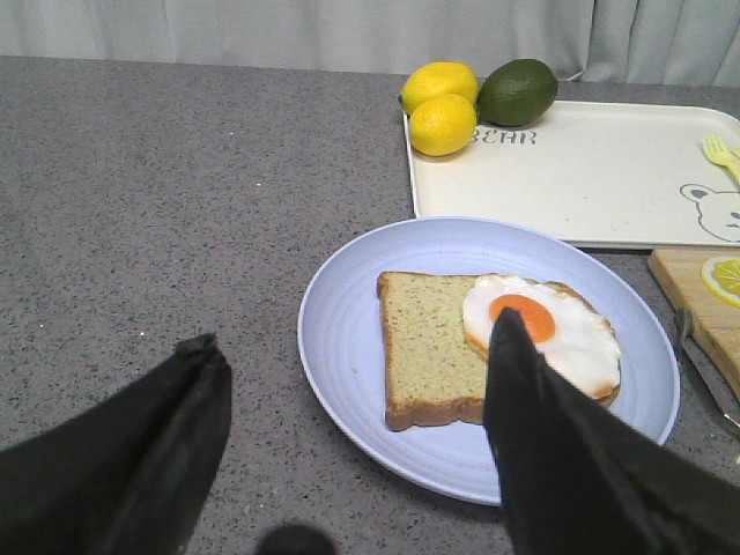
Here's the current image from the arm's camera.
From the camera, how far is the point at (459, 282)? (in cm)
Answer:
around 38.4cm
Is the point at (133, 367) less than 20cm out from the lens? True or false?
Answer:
false
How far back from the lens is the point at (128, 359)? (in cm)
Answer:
around 35.3cm
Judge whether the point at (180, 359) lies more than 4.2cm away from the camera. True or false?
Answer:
true
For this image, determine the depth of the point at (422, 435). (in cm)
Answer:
around 31.3cm
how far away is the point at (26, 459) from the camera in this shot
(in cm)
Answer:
around 6.9cm
